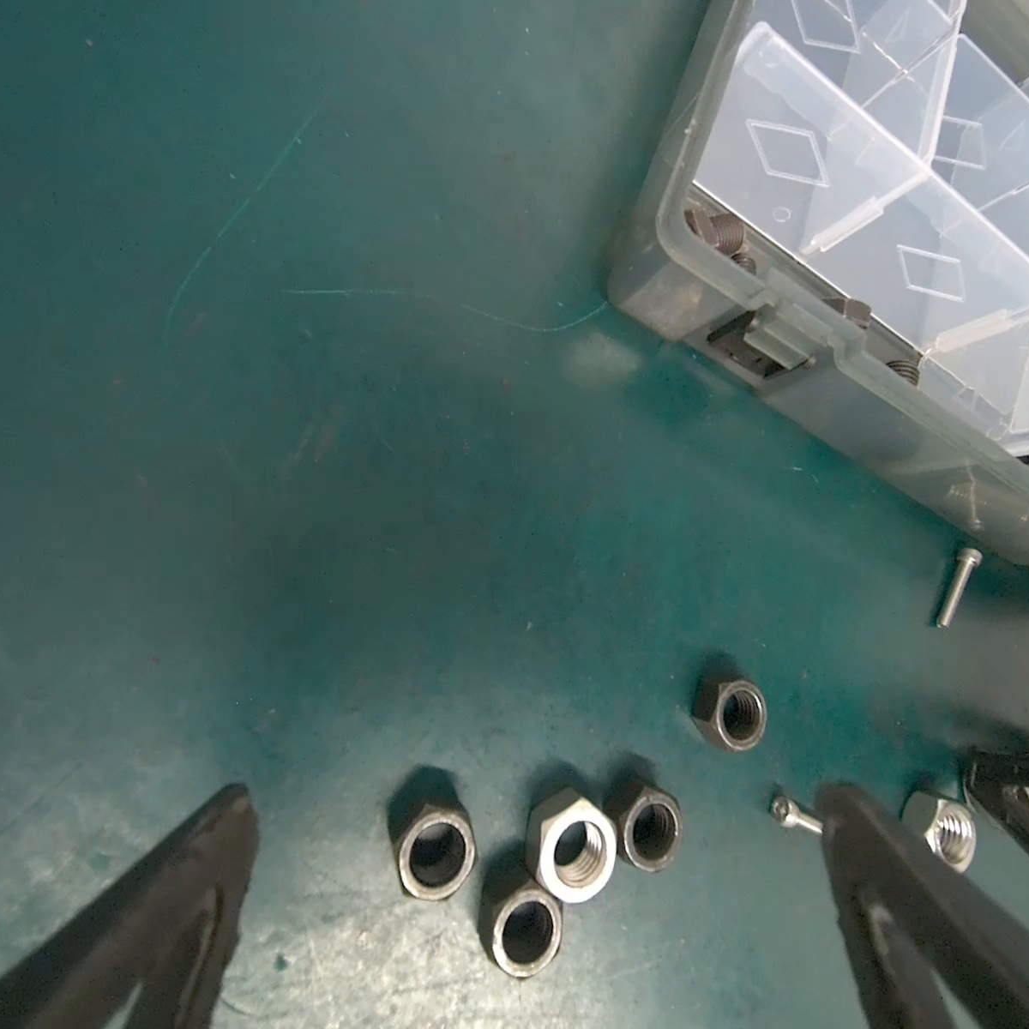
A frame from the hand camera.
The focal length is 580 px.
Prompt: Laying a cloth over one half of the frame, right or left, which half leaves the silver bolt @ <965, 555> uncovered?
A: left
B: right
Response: A: left

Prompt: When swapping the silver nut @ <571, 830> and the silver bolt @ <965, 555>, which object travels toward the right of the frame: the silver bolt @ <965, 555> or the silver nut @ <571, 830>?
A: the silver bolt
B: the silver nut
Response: B: the silver nut

